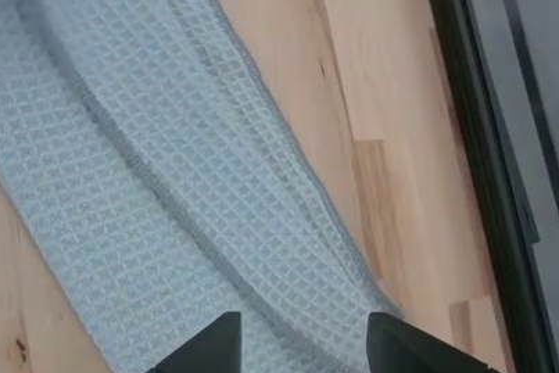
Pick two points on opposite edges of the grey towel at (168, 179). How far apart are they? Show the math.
Actual size ≈ 15.3 cm
Opposite edges: (43, 252), (280, 115)
Size in the image = √((280 − 43)² + (252 − 115)²) = 274 px
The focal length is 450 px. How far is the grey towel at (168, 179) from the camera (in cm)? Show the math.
Distance from the camera = focal length × actual size ÷ size in the image = 450 × 15.3 ÷ 274 = 25.1 cm
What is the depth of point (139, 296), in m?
0.227
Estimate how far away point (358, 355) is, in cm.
26.4
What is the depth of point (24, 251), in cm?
21.1
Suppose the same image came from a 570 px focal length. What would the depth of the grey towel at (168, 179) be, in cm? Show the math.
Distance from the camera = focal length × actual size ÷ size in the image = 570 × 15.3 ÷ 274 = 31.8 cm
